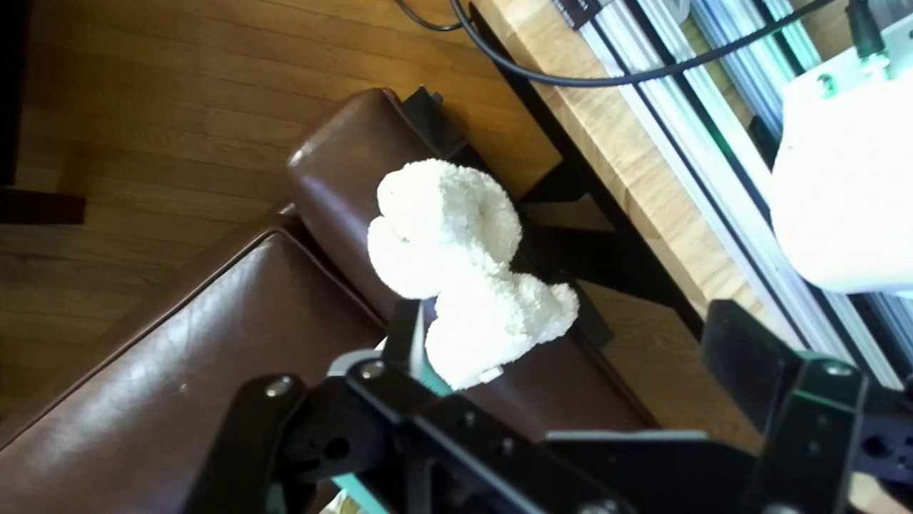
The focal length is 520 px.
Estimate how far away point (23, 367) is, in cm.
97.3
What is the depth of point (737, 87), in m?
0.361
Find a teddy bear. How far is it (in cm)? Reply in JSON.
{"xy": [445, 233], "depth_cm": 36.5}
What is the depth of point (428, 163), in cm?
37.6
